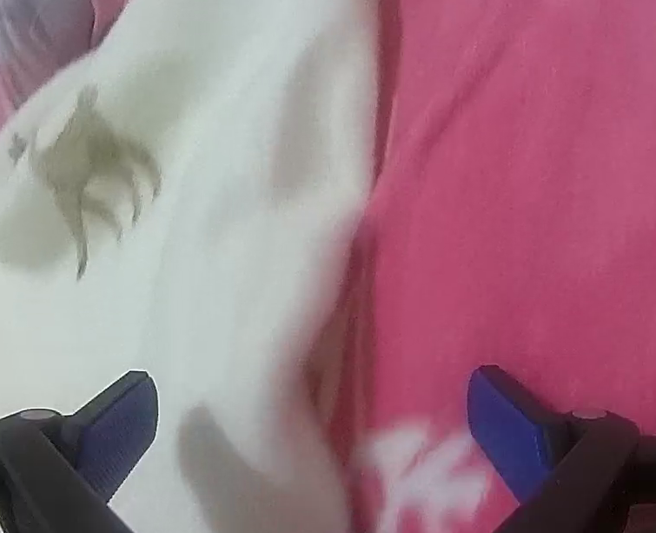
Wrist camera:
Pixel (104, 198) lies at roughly 326 mm from the camera.
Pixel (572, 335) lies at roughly 140 mm from the camera.
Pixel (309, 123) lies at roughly 218 mm from the camera.
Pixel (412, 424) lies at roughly 161 mm from the camera.
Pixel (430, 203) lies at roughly 190 mm from the camera.
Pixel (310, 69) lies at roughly 220 mm from the camera.
